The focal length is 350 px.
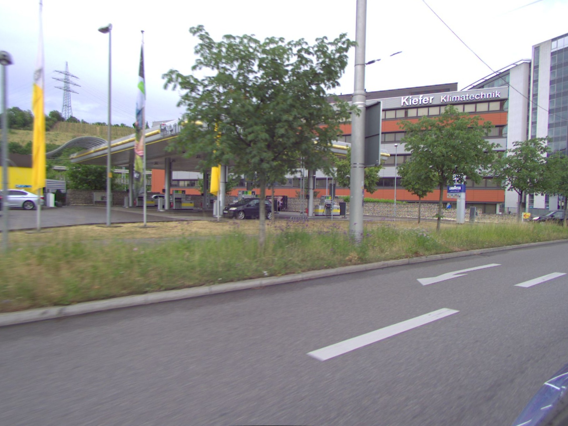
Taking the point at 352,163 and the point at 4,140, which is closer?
the point at 4,140

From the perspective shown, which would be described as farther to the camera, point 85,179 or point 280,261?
point 85,179

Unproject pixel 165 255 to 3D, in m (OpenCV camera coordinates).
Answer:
(-2.81, 0.97, 8.30)

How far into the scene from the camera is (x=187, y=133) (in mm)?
9628

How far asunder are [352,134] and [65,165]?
4130 centimetres

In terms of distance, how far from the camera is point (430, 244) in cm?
1255

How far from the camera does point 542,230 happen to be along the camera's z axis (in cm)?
2319

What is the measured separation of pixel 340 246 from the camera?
412 inches

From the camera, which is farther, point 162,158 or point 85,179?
point 85,179

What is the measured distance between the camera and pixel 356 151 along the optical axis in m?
11.7

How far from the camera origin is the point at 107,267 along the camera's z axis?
618 centimetres

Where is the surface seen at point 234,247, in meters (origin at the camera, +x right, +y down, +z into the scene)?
(-1.20, 0.80, 8.42)

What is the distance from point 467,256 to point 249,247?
8.28 metres

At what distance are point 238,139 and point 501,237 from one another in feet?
46.9

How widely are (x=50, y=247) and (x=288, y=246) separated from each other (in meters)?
5.76

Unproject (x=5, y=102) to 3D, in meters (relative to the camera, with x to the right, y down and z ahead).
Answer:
(-5.34, -2.04, 6.56)

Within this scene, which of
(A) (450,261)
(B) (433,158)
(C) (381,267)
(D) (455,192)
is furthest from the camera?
(D) (455,192)

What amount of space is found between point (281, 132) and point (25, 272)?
515 centimetres

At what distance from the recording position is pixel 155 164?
4049 centimetres

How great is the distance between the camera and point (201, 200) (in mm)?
49595

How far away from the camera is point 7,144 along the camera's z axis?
662cm

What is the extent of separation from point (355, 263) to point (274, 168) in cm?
319

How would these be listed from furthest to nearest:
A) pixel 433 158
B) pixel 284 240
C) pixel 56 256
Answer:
pixel 433 158
pixel 284 240
pixel 56 256
